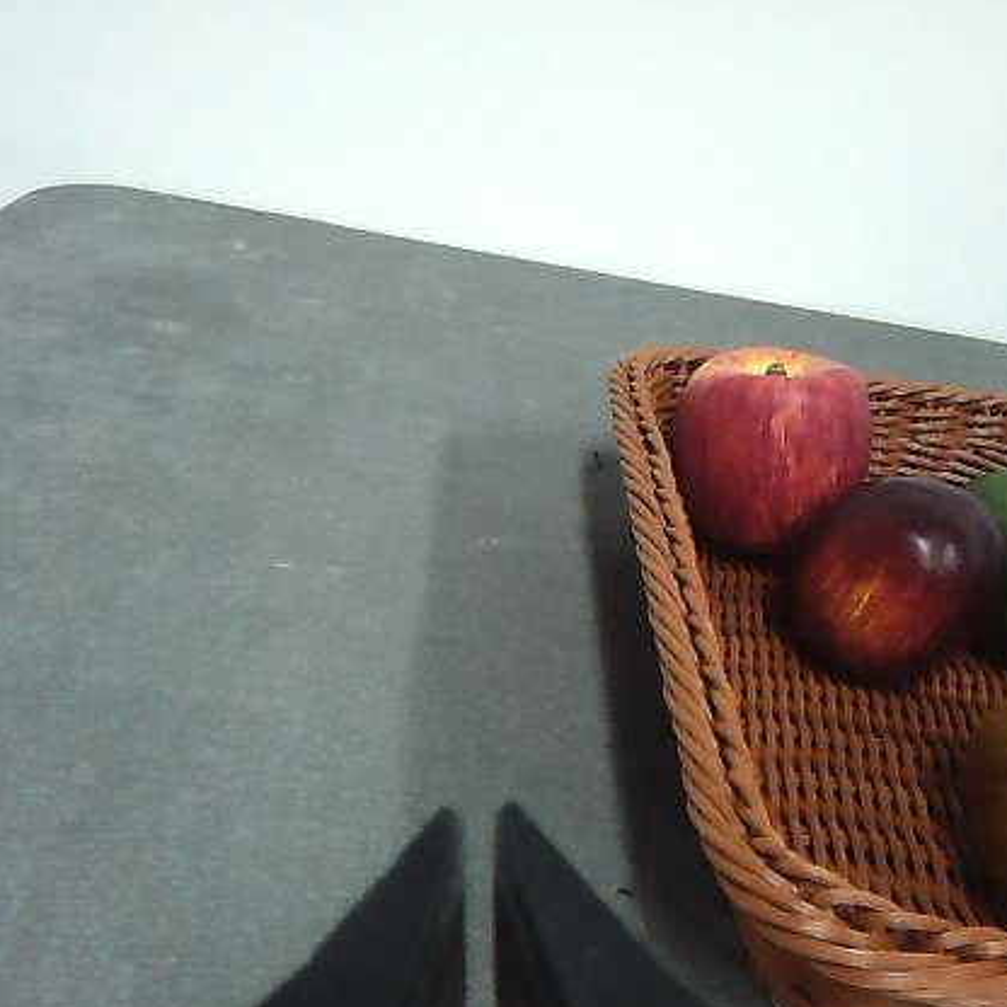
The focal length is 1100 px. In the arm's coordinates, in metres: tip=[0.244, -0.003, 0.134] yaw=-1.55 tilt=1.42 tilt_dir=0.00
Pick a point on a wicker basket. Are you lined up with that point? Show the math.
Wicker basket: pixel (732, 717)
Where the gripper would land if lowered vertically: below the image
Offset right in the image ≈ 0.061 m
Offset up in the image ≈ 0.099 m
Image right, in the arm's axes = (cos(yaw), sin(yaw)) = (cos(-1.55), sin(-1.55)) = (0.021, -1.000)
Image up, in the arm's axes = (-sin(yaw), cos(yaw)) = (1.000, 0.021)
Move = offset right * image right + offset up * image up = 0.061 * (0.021, -1.000) + 0.099 * (1.000, 0.021) = (0.100, -0.059) m
New position = tip + move = (0.244, -0.003) + (0.100, -0.059) = (0.344, -0.062) m
Distance to move = sqrt(0.100^2 + (-0.059)^2) = 0.116 m
Lined up (within 0.02 m)? 0.116 >= 0.02, so no
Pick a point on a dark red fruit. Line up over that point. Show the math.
Dark red fruit: pixel (894, 570)
Where the gripper would land if lowered vertically: below the image
Offset right in the image ≈ 0.128 m
Offset up in the image ≈ 0.188 m
Image right, in the arm's axes = (cos(yaw), sin(yaw)) = (cos(-1.55), sin(-1.55)) = (0.021, -1.000)
Image up, in the arm's axes = (-sin(yaw), cos(yaw)) = (1.000, 0.021)
Move = offset right * image right + offset up * image up = 0.128 * (0.021, -1.000) + 0.188 * (1.000, 0.021) = (0.191, -0.124) m
New position = tip + move = (0.244, -0.003) + (0.191, -0.124) = (0.435, -0.127) m
Distance to move = sqrt(0.191^2 + (-0.124)^2) = 0.228 m
Lined up before moving (within 0.02 m)? 0.228 >= 0.02, so no
